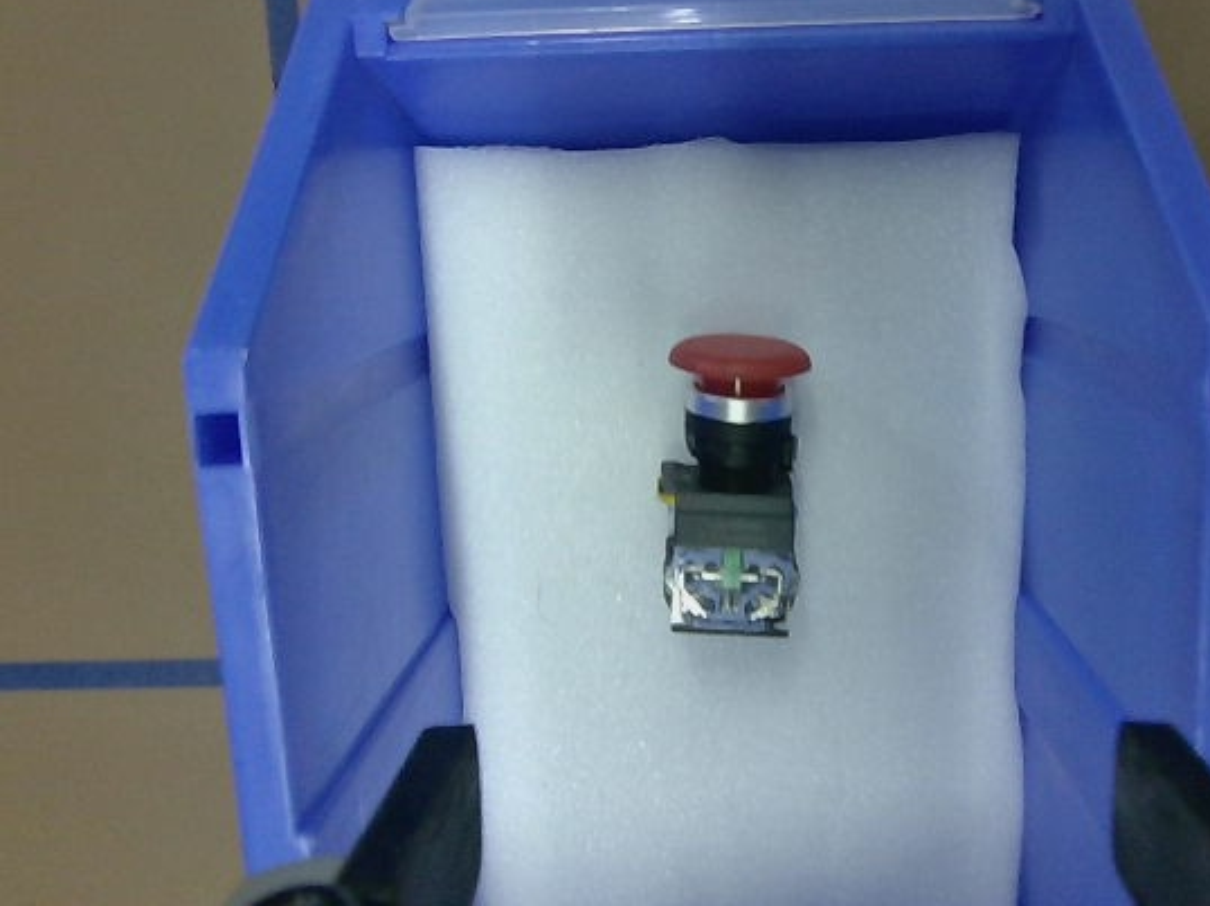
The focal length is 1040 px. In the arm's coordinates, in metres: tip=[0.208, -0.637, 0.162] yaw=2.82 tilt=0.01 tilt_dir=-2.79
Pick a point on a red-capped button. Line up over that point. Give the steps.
Red-capped button: at (736, 479)
Where the gripper would land: (771, 539)
Gap right in the picture ≈ -0.009 m
Gap up in the picture ≈ 0.016 m
Picture right, in the arm's axes = (cos(yaw), sin(yaw)) = (cos(2.82), sin(2.82)) = (-0.949, 0.316)
Picture up, in the arm's axes = (-sin(yaw), cos(yaw)) = (-0.316, -0.949)
Move = gap right · picture right + gap up · picture up = -0.009 · (-0.949, 0.316) + 0.016 · (-0.316, -0.949) = (0.003, -0.018) m
Target = tip + move = (0.208, -0.637) + (0.003, -0.018) = (0.211, -0.655) m
Distance to move = √(0.003² + (-0.018)²) = 0.018 m
Already lined up (within 0.02 m)? 0.018 < 0.02, so yes
